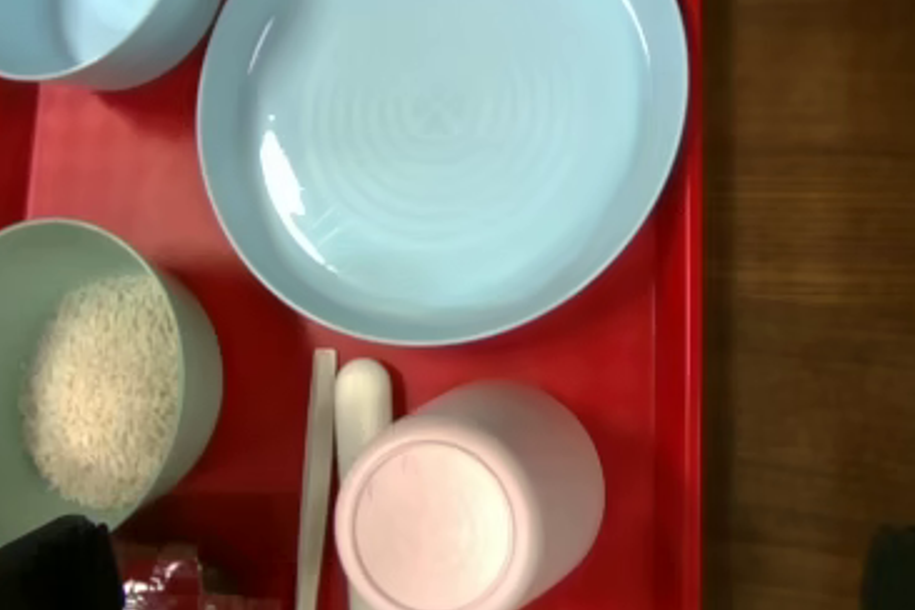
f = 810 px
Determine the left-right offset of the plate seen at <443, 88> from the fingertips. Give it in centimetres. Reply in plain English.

The arm's lateral step to align the jaws with the plate seen at <443, 88> is 1.9 centimeters left.

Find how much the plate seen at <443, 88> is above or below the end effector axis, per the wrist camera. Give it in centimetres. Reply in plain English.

The gripper's vertical error to the plate seen at <443, 88>, expressed in its own frame, is 0.2 centimeters up.

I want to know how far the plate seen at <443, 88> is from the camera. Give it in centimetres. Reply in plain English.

Judging by eye, the plate seen at <443, 88> is 31.4 centimeters from the camera.

